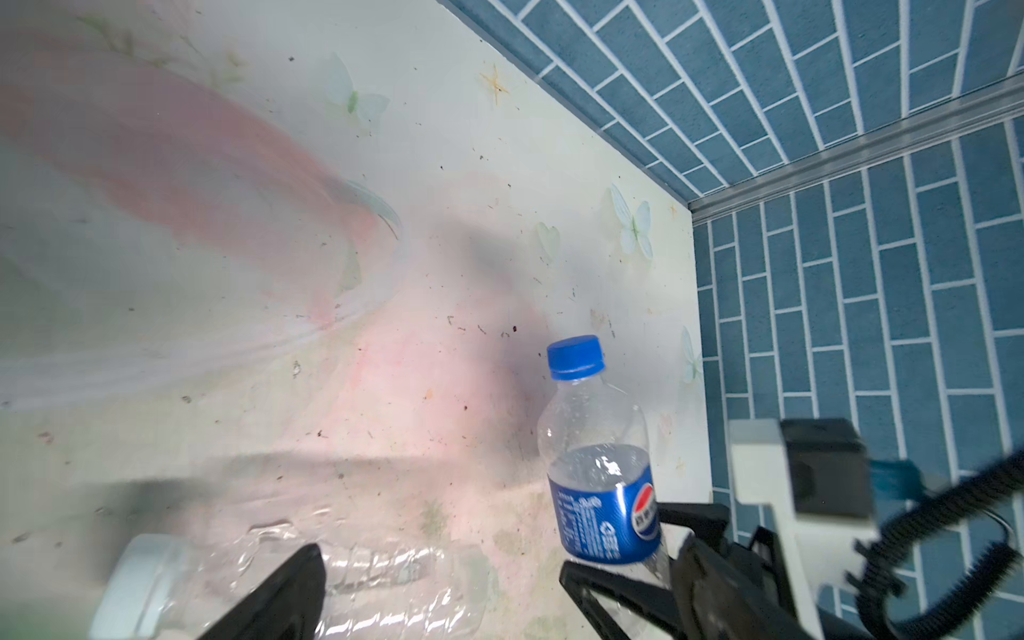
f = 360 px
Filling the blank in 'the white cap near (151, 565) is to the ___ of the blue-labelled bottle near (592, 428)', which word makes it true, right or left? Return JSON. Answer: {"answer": "left"}
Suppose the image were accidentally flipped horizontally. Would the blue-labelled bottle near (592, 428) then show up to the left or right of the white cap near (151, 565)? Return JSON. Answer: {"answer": "left"}
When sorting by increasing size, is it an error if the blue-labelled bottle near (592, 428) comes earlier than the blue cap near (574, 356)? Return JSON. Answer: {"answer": "yes"}
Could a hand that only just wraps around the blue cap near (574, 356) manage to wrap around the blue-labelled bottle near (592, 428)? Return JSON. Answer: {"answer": "no"}
